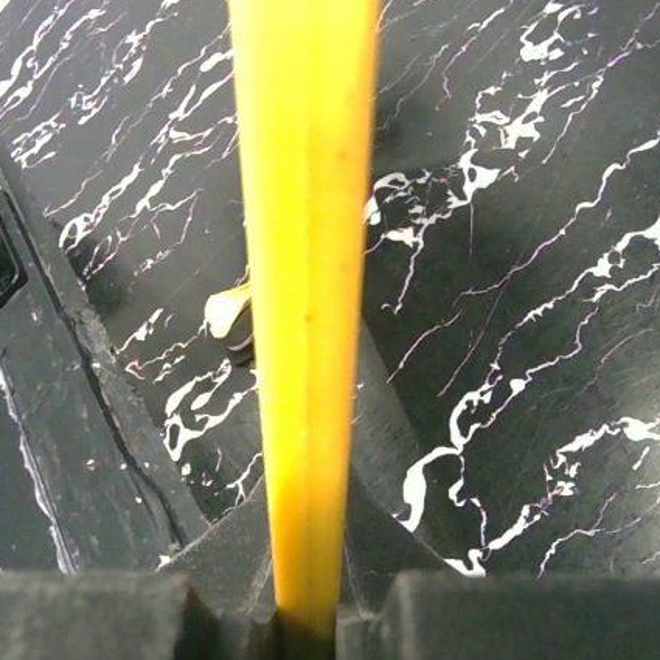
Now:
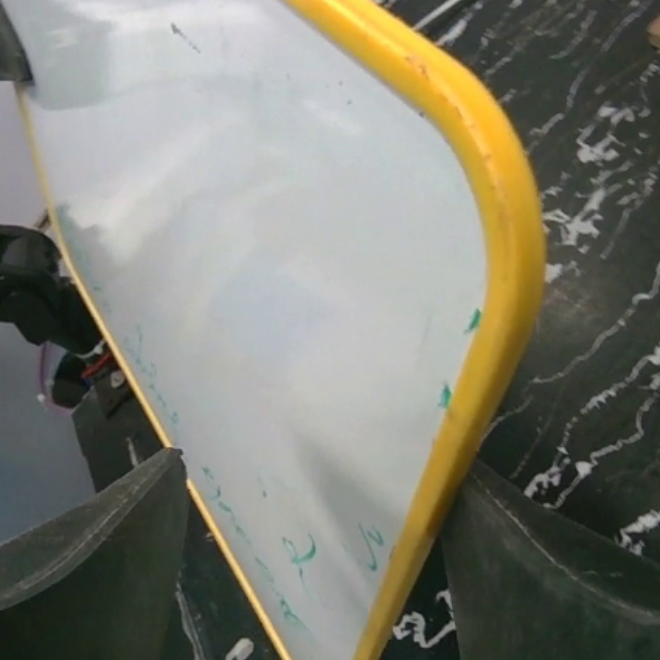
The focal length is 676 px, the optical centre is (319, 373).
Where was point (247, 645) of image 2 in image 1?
hidden
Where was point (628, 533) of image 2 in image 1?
[563, 453]
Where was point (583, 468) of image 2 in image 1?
[517, 384]
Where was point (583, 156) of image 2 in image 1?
[525, 54]
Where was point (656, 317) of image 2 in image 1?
[599, 227]
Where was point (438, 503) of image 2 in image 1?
moved
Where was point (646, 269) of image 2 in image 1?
[591, 176]
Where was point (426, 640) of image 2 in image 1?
hidden
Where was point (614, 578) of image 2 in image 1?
on the gripper
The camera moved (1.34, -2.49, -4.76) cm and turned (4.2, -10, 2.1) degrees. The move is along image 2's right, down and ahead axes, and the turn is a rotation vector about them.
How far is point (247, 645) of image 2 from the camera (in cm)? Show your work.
Match in image 1: hidden, so can't triangulate
Depth ≈ 44.3 cm
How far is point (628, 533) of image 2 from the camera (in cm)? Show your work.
Match in image 1: (563, 453)
Lens distortion: small
With the camera's turn undone = (563, 453) rotated by (-4.2, 10, -2.1) degrees = (715, 501)
Disparity in x = 715 - 628 = 87 px
Pixels from centre = 715 - 319 = 396 px
Depth = (focal length * move right - pixels from centre * move ahead) / disparity = (676 * 1.34 - 396 * (-4.76)) / 87 = (905.84 - (-1884.96)) / 87 = 2790.8 / 87 = 32.1 cm
